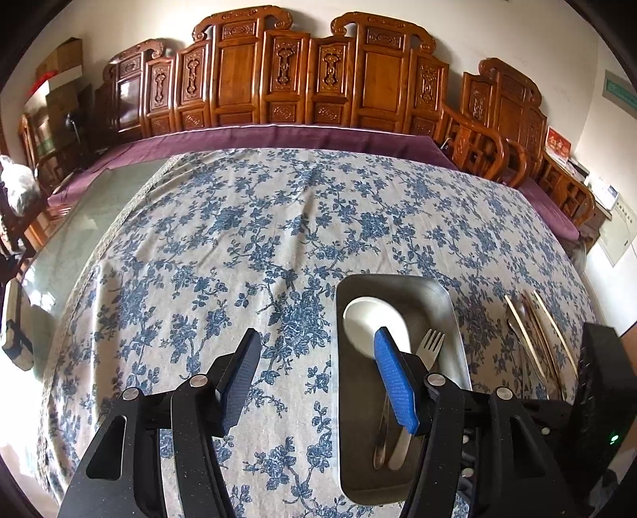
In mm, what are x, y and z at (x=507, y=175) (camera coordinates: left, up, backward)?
(-749, 377, -702)

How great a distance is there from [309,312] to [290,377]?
3.01 inches

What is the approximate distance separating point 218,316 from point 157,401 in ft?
0.647

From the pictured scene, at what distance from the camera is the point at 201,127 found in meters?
1.005

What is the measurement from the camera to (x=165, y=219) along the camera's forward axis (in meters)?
0.356

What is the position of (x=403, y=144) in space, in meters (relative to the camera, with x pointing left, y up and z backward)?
(-0.368, 0.545, -0.911)

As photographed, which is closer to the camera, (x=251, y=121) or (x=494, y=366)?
(x=494, y=366)

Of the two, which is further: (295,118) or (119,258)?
(295,118)

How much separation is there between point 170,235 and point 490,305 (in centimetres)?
49.4

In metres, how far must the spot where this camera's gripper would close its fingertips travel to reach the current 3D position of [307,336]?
0.124

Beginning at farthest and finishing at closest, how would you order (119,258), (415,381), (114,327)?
(119,258) > (114,327) > (415,381)

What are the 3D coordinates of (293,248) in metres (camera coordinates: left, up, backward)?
(0.033, 0.030, -0.325)

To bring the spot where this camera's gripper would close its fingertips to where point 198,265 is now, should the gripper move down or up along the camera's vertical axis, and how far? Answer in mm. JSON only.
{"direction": "up", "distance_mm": 43}

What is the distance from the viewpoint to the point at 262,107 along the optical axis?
96.5 cm

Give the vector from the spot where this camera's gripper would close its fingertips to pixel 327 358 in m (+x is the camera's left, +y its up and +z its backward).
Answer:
(-0.010, -0.053, -0.105)

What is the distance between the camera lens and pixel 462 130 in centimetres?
78.0

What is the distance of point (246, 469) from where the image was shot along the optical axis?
0.158m

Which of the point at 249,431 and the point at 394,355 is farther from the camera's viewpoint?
the point at 249,431

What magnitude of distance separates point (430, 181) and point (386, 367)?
0.516 metres

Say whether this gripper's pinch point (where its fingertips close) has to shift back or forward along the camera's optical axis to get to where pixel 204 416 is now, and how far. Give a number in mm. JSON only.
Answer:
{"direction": "back", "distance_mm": 69}

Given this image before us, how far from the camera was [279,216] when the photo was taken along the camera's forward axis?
0.371 meters

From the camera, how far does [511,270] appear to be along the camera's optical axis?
0.336m

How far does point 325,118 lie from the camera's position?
39.80 inches

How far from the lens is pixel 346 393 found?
21.2 cm

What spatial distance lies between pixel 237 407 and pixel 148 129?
5.069 ft

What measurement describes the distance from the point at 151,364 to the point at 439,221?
48.1 centimetres

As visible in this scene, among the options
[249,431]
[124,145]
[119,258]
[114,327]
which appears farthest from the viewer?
[124,145]
